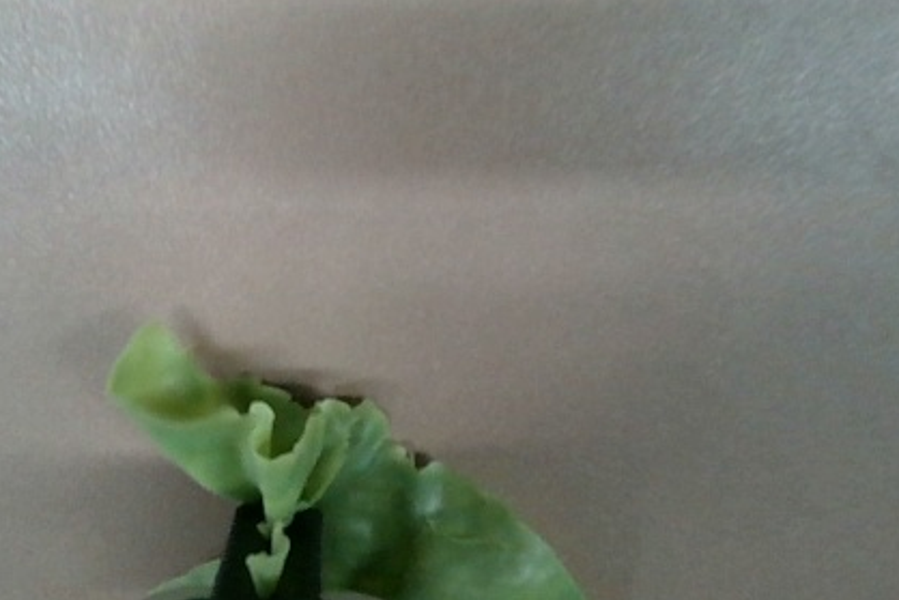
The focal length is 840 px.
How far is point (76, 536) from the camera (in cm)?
16.5
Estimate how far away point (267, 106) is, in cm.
14.6
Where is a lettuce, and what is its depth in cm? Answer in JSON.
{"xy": [420, 538], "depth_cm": 15.6}
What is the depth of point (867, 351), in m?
0.152
